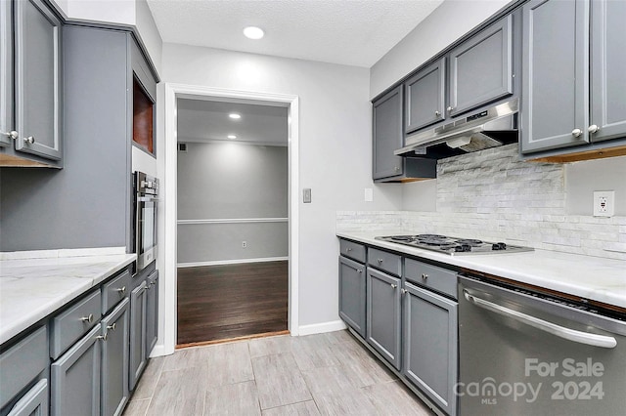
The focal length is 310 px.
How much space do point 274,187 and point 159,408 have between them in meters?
4.97

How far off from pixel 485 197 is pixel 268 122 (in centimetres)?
351

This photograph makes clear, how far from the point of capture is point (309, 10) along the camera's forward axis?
213 centimetres

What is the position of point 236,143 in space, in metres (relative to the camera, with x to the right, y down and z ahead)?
(-1.54, -1.31, 6.26)

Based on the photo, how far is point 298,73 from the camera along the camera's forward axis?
2.84 m

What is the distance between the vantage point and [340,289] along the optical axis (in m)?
2.89

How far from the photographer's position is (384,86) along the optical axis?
278cm

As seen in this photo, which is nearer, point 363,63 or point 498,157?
point 498,157

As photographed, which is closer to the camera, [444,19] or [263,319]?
[444,19]

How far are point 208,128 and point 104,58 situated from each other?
3.49 m

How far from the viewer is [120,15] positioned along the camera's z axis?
175cm

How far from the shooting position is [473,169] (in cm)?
225

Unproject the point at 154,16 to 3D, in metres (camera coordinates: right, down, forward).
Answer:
(-1.12, -1.35, 2.19)

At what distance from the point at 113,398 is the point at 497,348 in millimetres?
1777

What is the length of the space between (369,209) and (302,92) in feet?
4.15

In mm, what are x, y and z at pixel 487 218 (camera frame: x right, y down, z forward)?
(1192, 70, 2123)

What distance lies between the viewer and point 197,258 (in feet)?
19.6

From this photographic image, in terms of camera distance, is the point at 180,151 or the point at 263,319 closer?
the point at 263,319

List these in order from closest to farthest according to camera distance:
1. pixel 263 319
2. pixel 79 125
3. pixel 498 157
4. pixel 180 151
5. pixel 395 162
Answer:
pixel 79 125, pixel 498 157, pixel 395 162, pixel 263 319, pixel 180 151

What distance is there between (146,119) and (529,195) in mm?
2682

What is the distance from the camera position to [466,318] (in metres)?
1.45

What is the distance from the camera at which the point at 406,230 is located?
2.99 meters

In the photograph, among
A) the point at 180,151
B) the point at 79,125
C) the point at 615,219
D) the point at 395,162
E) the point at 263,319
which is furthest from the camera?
the point at 180,151
